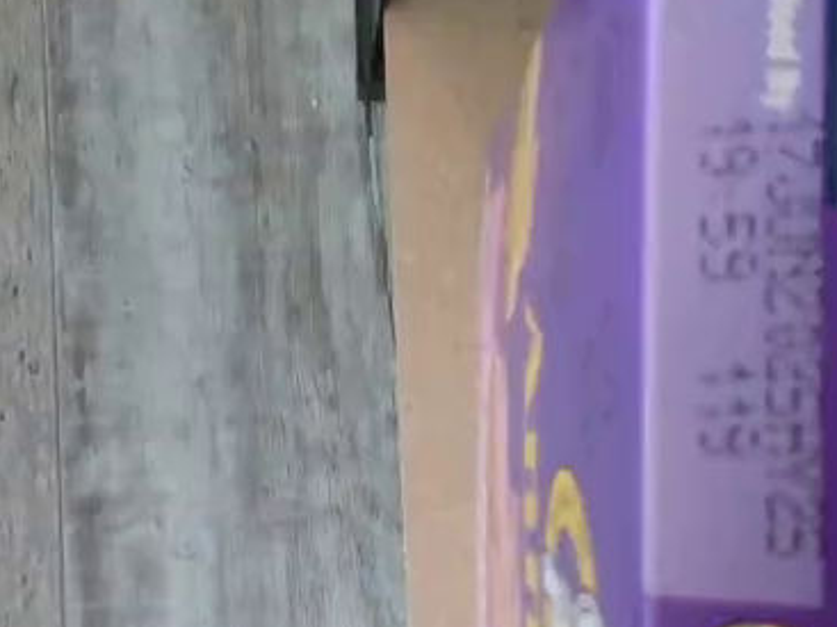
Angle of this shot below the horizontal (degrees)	86°
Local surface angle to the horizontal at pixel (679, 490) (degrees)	11°
